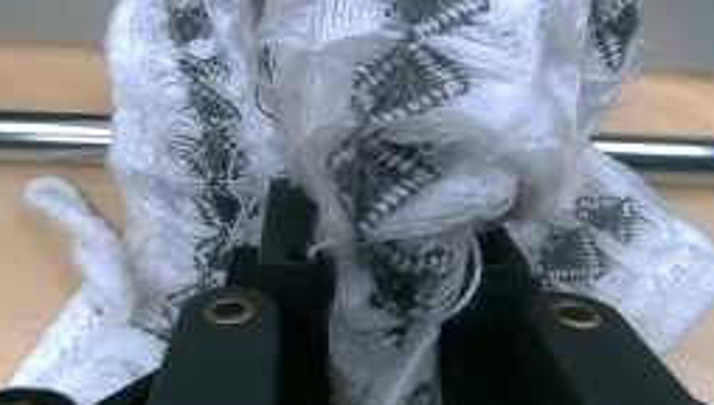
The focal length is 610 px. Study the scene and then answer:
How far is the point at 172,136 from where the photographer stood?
0.09 metres

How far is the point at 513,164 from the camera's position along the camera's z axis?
7.1cm

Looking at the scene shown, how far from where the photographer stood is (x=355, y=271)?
0.07 m

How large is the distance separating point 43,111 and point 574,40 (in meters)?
0.10

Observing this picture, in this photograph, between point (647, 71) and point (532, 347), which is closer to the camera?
point (532, 347)

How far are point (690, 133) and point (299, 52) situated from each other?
10.0 centimetres

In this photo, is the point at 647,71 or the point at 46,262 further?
the point at 647,71

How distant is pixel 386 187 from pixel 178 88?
0.133ft

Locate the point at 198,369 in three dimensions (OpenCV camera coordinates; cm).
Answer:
(-1.6, 1.7, 6.0)

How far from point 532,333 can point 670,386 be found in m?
0.01

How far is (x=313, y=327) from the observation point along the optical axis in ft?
0.26

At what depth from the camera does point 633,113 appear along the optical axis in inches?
5.48

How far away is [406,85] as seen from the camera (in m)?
0.07

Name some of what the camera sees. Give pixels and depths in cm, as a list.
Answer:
- patterned cloth (397, 71): 7.0 cm

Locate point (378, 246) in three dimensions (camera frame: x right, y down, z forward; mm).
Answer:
(2, 5, 72)

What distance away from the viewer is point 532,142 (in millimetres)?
72

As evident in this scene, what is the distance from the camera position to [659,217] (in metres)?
0.10

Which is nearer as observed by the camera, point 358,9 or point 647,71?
point 358,9
